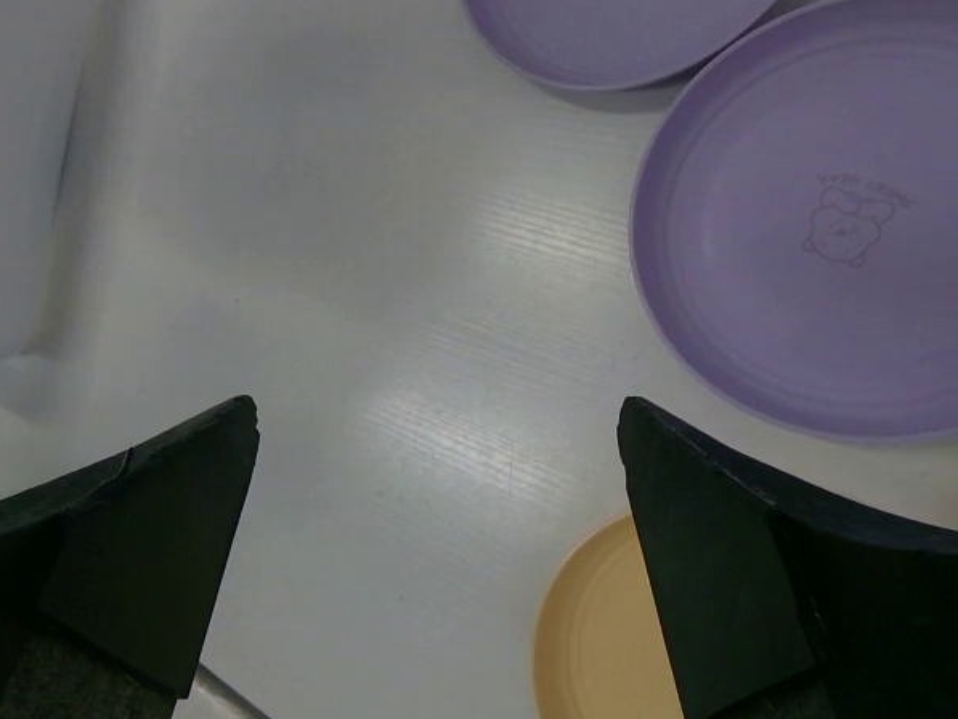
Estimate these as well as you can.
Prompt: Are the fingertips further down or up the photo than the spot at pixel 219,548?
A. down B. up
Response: B

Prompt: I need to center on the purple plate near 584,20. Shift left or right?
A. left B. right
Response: B

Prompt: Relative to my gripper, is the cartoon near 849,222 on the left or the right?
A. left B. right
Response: B

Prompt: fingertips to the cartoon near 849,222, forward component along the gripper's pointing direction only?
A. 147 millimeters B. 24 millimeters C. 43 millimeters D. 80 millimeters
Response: A

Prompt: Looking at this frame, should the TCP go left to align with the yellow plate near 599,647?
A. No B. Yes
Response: A

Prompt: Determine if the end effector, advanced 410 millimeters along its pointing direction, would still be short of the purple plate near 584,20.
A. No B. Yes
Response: A

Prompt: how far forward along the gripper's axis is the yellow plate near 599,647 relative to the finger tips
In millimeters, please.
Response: 5 millimeters

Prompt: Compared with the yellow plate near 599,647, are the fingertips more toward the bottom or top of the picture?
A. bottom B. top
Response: B

